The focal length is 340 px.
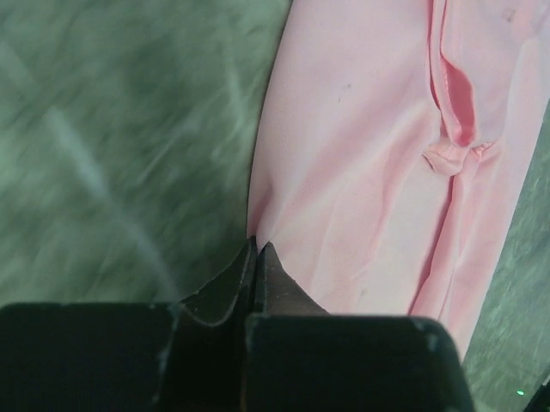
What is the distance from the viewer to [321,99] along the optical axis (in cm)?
15.6

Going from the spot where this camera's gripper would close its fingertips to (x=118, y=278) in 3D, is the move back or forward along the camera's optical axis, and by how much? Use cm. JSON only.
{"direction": "back", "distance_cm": 2.5}

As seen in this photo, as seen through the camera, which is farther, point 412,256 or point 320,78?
point 412,256

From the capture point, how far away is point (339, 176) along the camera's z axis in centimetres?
17.1

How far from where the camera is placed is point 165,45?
0.380ft

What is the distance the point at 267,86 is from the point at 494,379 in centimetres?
42.3

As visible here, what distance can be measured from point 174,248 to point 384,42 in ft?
0.47

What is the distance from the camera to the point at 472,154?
0.761 ft

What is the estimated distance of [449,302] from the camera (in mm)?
255

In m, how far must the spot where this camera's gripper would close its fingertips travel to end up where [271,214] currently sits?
0.02

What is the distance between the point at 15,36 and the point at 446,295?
0.28 m

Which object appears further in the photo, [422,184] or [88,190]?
[422,184]

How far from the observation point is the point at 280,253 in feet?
0.53

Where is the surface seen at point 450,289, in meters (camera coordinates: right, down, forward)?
(0.134, 0.062, 0.253)

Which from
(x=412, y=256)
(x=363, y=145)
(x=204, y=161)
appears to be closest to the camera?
(x=204, y=161)

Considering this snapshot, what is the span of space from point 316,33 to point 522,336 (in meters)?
0.44

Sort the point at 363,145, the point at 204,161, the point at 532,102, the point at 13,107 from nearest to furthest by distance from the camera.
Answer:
the point at 13,107
the point at 204,161
the point at 363,145
the point at 532,102

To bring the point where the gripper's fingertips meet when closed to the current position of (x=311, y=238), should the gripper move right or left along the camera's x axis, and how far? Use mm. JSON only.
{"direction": "right", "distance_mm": 25}

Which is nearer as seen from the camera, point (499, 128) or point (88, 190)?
point (88, 190)

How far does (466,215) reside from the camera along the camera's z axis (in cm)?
24.5

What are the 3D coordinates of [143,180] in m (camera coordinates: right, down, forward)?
(-0.047, -0.010, 0.122)

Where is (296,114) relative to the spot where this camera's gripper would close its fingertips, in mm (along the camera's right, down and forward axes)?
(16, -59, 0)

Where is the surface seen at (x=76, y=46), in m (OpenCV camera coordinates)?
(-0.061, -0.050, 0.102)

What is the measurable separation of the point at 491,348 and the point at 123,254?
1.258 ft

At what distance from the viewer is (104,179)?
0.377ft

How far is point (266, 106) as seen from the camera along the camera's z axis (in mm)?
142

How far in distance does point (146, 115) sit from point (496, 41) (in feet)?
0.76
